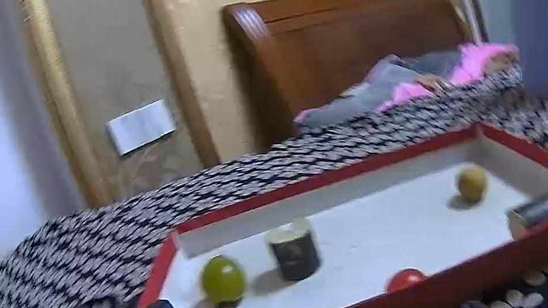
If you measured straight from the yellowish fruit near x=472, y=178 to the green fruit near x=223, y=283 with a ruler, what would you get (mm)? 206 mm
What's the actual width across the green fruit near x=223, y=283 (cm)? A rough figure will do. 3 cm
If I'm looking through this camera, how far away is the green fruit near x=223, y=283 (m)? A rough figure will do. 0.30 m
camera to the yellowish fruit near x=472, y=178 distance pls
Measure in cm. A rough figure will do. 33 cm
